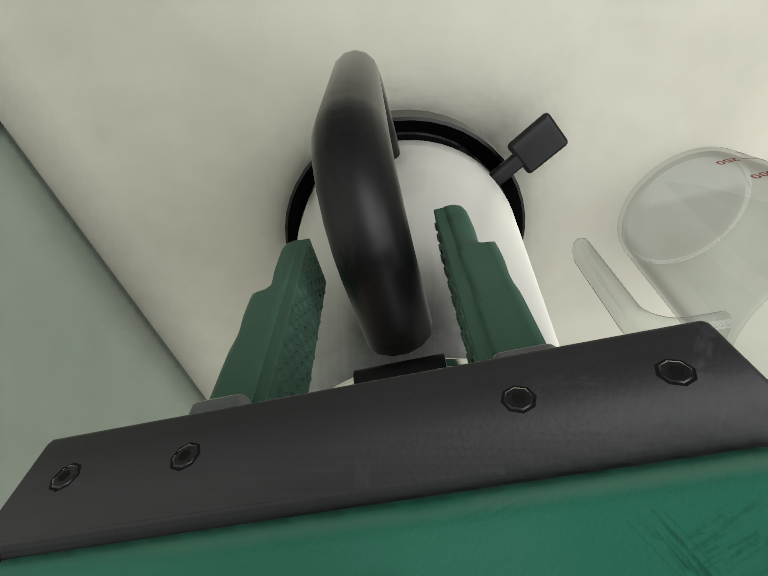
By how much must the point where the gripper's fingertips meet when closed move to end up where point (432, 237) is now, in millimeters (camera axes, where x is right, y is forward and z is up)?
(24, 32, 7)

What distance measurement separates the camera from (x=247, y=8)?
25.3 centimetres

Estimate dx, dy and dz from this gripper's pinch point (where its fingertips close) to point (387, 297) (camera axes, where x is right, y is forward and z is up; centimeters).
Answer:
(0.3, -3.1, -1.7)

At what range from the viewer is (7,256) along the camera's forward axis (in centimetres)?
27.5

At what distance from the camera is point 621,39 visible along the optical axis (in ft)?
0.873

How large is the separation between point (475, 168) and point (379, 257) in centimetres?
17.0

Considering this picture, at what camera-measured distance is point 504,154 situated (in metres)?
0.306

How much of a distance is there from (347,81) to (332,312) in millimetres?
84

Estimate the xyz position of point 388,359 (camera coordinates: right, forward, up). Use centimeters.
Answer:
(0.1, 13.8, -2.3)

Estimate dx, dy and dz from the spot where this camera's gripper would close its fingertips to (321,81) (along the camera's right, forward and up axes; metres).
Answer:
(-0.039, 0.124, 0.121)

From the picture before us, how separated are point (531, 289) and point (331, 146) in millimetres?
116

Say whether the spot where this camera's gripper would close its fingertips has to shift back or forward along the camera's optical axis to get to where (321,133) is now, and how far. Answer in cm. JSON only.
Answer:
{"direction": "back", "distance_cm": 3.5}

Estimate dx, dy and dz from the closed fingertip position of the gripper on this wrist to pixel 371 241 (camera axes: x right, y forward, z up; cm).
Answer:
(-0.1, -4.0, -0.2)

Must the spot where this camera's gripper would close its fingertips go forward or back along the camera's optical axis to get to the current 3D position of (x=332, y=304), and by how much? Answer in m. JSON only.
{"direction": "forward", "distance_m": 0.020}

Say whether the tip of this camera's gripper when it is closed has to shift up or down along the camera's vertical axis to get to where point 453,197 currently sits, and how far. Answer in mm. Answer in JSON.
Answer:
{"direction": "up", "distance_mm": 32}

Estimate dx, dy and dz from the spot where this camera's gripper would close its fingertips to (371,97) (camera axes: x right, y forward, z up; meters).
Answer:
(-0.001, -0.021, 0.045)

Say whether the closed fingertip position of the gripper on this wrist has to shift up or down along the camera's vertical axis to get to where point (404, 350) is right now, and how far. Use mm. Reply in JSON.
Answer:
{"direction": "down", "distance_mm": 35}

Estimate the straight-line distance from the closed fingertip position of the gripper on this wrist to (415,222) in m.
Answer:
0.047

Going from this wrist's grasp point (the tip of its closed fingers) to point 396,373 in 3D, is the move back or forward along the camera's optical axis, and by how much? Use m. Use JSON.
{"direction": "back", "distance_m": 0.027}

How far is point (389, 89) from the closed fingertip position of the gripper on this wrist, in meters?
0.174
